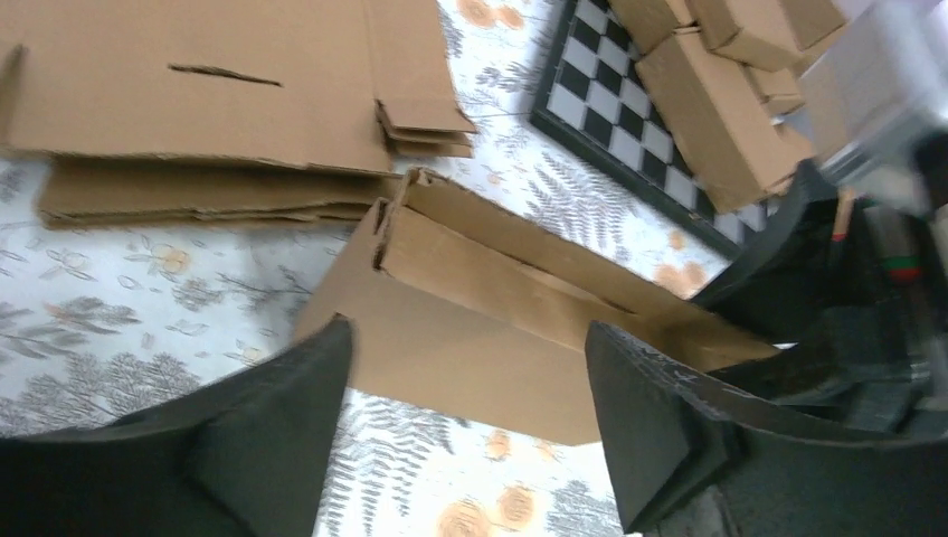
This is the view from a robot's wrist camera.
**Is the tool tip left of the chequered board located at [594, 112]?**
Yes

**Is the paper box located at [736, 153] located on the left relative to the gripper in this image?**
No

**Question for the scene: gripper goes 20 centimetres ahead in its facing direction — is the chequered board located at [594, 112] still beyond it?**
Yes

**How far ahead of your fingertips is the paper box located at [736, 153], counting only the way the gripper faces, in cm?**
Roughly 30.0 centimetres

